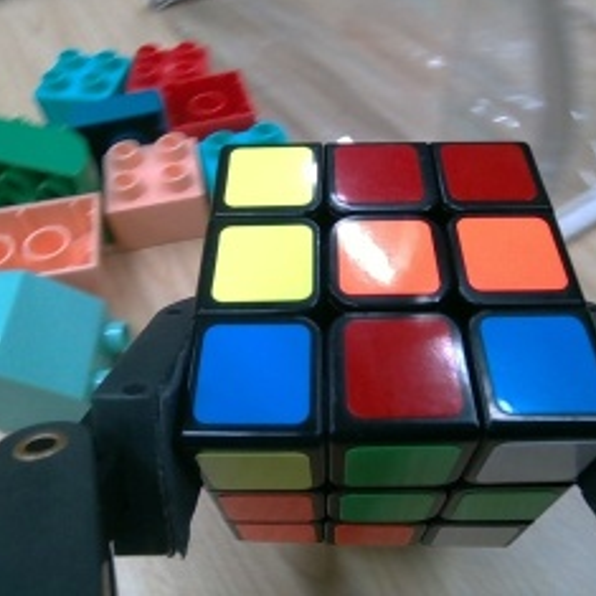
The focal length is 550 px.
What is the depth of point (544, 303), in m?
0.078
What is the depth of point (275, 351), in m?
0.074
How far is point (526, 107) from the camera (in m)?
0.238
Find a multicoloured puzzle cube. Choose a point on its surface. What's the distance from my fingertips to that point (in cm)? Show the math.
Where the fingertips would meet: at (372, 334), depth: about 11.2 cm
Multicoloured puzzle cube: at (401, 417), depth: about 6.8 cm
Ahead = object depth - fingertip depth = 6.8 - 11.2 = -4.4 cm
Right of the fingertips: about 0.0 cm
Down from the fingertips: about 0.7 cm
Total distance = sqrt(ahead^2 + right^2 + down^2) = sqrt((-4.4)^2 + 0.0^2 + 0.7^2) = 4.5 cm
